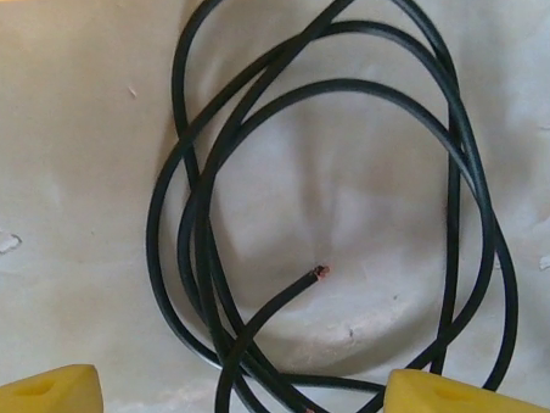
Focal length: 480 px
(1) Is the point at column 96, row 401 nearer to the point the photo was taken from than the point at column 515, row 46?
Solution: yes
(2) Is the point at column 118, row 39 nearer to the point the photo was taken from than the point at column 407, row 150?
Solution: yes
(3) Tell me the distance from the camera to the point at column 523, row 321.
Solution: It's roughly 0.150 metres from the lens.
